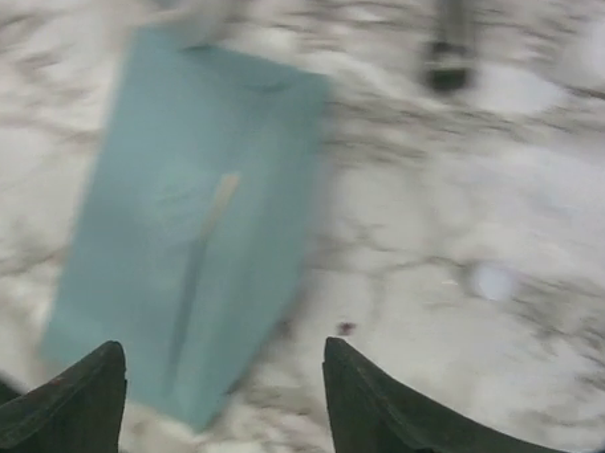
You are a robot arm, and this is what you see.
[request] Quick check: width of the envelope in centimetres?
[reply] 14.1 cm.
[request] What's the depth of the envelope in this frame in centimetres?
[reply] 31.1 cm.
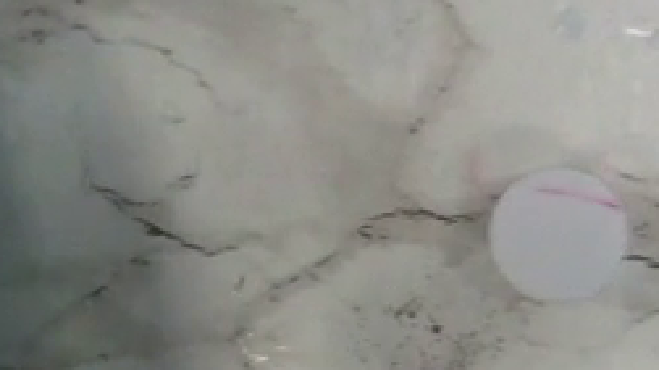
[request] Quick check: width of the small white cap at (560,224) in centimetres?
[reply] 1.9 cm.
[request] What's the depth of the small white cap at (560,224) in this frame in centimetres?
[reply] 14.6 cm.
